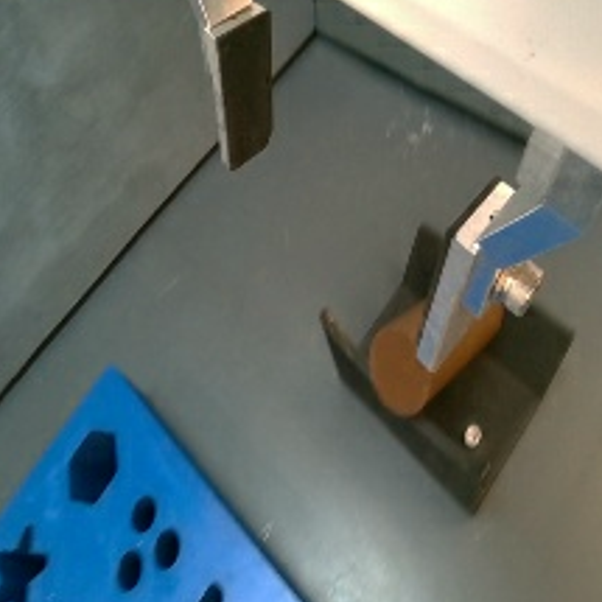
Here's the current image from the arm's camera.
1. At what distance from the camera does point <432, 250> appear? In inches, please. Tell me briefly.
Measured from the camera, point <432, 250> is 13.1 inches away.
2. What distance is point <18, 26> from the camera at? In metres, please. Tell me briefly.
Point <18, 26> sits 0.416 metres from the camera.
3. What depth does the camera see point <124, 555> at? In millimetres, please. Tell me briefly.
From where the picture was taken, point <124, 555> is about 279 millimetres away.
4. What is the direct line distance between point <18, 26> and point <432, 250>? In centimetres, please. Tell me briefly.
The distance of point <18, 26> from point <432, 250> is about 41.0 centimetres.
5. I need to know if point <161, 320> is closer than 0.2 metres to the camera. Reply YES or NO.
NO
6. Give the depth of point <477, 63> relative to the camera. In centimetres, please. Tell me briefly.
The camera is separated from point <477, 63> by 7.3 centimetres.
